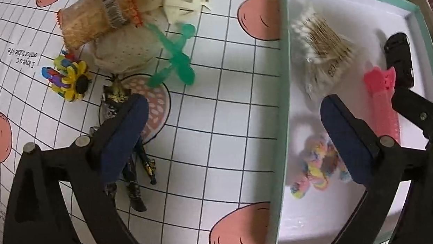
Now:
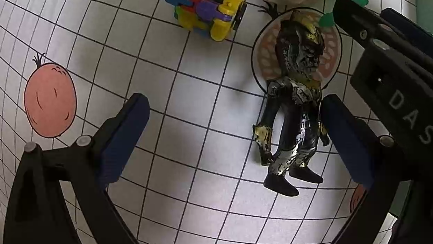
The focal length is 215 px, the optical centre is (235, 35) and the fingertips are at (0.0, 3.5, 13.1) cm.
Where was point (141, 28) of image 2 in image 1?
[43, 92]
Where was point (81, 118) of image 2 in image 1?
[14, 150]
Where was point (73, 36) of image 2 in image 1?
[10, 96]
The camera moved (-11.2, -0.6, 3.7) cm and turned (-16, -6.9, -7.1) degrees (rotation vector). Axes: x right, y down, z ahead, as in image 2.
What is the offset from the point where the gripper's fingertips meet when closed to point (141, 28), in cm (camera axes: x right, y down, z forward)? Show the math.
In image 1: (43, 92)
Lens distortion: too large to triangulate
Depth ≈ 13.4 cm
Right of the camera ≈ -6.3 cm
Down from the camera ≈ -0.5 cm
Offset = (right, down, depth) - fingertips = (-6.3, -0.5, 13.4) - (0.0, 3.5, 13.1) = (-6.3, -4.0, 0.3) cm
Between the fingers? no
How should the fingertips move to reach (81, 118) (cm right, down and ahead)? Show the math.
In image 1: (14, 150)
Lens distortion: too large to triangulate
Depth ≈ 11.6 cm
Right of the camera ≈ -11.0 cm
Down from the camera ≈ 5.9 cm
Offset = (right, down, depth) - fingertips = (-11.0, 5.9, 11.6) - (0.0, 3.5, 13.1) = (-11.0, 2.4, -1.5) cm
Between the fingers? no
